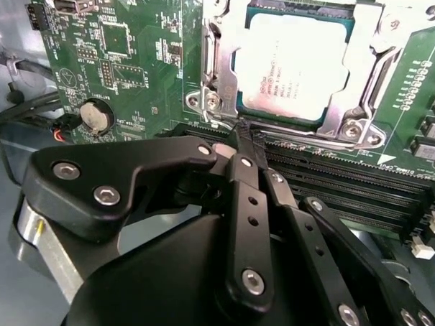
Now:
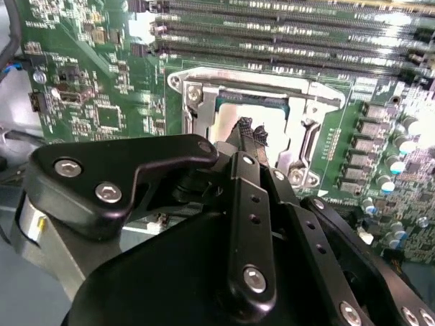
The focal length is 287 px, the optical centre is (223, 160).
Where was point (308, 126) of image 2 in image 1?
[379, 55]
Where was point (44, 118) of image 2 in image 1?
[47, 41]
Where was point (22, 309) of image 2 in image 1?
[11, 253]
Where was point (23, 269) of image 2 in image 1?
hidden
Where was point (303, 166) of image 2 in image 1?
[364, 116]
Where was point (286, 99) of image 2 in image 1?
[351, 8]
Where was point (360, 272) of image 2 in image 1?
on the gripper
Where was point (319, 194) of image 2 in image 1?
[381, 160]
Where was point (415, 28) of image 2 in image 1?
out of view
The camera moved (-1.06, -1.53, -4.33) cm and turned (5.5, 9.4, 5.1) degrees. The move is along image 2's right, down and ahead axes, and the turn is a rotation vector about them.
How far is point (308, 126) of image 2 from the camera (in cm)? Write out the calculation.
In image 1: (379, 55)
Lens distortion: small
Without the rotation = (379, 55) rotated by (-5.5, -9.4, -5.1) degrees = (311, 81)
Parallax in y = 81 - 126 = -45 px
Pixels from centre = 81 - 160 = -79 px
Depth = (focal length · move down - pixels from centre · move ahead) / parallax = (287 · (-1.53) - (-79) · (-4.33)) / (-45) = (-439.11 - 342.07) / (-45) = -781.18 / (-45) = 17.4 cm
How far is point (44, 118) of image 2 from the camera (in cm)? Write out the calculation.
In image 1: (47, 41)
Lens distortion: small
Without the rotation = (47, 41) rotated by (-5.5, -9.4, -5.1) degrees = (-28, 79)
Parallax in x = -28 - 44 = -72 px
Pixels from centre = -28 - 223 = -251 px
Depth = (focal length · move right - pixels from centre · move ahead) / parallax = (287 · (-1.06) - (-251) · (-4.33)) / (-72) = (-304.22 - 1086.83) / (-72) = -1391.05 / (-72) = 19.3 cm
